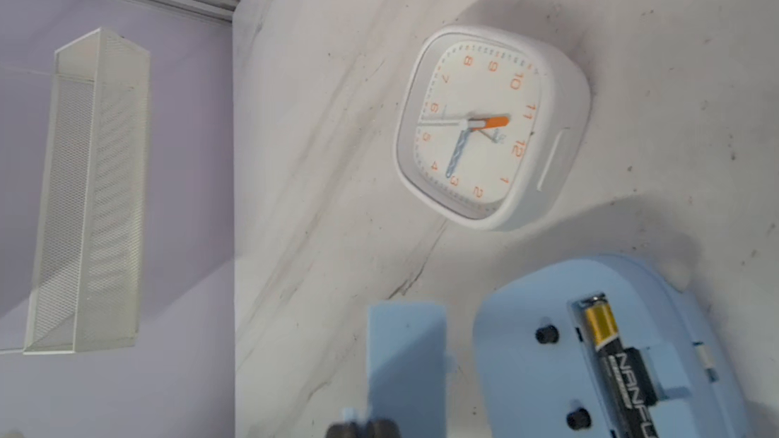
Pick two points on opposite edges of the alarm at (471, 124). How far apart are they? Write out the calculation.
Real span: about 9.6 cm
Opposite edges: (403, 104), (575, 155)
Span in the image = sqrt((575 - 403)^2 + (155 - 104)^2) = 179 px
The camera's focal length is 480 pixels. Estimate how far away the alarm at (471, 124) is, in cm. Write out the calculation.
Distance = focal length * real span / span in the image = 480 * 9.6 / 179 = 25.7 cm
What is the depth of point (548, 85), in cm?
20.5
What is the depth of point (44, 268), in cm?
55.6
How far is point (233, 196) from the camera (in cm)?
72.1
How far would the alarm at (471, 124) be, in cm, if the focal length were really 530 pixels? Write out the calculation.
Distance = focal length * real span / span in the image = 530 * 9.6 / 179 = 28.4 cm
